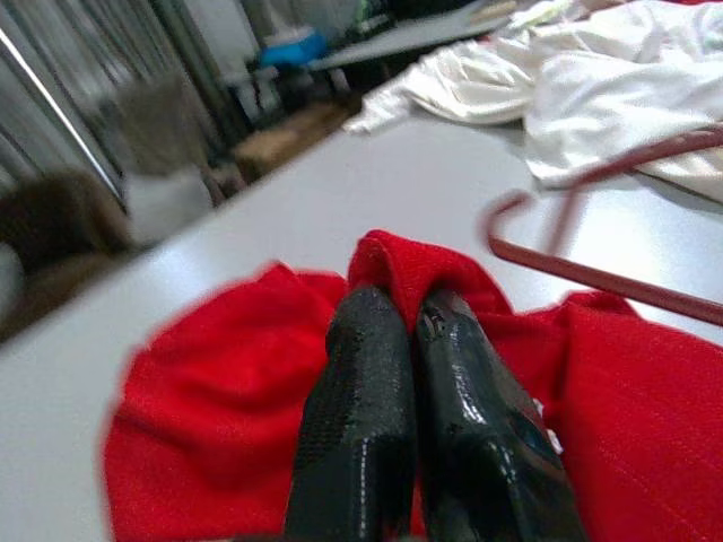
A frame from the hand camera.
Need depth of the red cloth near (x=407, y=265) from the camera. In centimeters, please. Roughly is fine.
8 cm

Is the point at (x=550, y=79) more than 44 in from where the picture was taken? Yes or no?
no

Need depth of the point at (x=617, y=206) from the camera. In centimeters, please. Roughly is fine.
37 cm

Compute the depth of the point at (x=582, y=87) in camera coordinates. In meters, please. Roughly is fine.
0.45 m

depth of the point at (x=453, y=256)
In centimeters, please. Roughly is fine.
9 cm

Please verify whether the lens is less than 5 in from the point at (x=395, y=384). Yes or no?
yes

